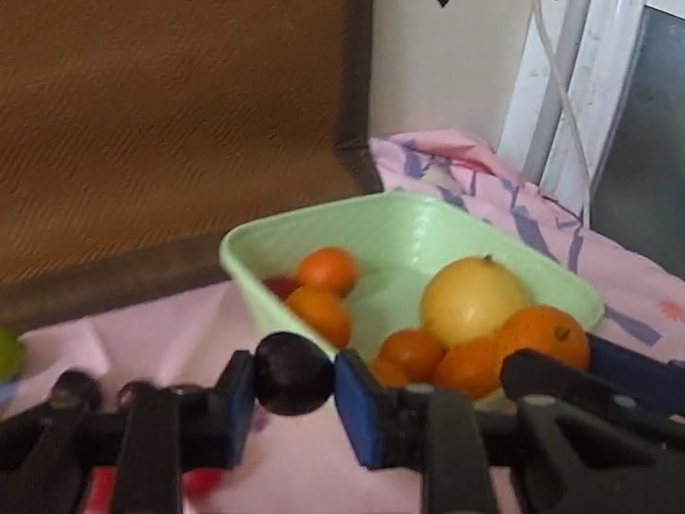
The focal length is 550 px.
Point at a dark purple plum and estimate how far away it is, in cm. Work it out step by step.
Location: (294, 375)
Edges: (293, 333), (294, 415)
Apparent span = sqrt((294 - 293)**2 + (415 - 333)**2) = 82 px
True span ~ 2.3 cm
Depth = focal length * true span / apparent span = 550 * 2.3 / 82 = 15.4 cm
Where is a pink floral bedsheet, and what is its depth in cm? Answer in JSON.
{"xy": [158, 342], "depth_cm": 29.5}
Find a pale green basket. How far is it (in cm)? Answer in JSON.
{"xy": [409, 220], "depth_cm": 38.5}
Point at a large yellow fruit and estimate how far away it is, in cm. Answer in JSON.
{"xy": [472, 301], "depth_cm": 27.7}
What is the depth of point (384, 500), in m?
0.22
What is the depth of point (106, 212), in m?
0.37
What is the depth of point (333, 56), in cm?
42.2
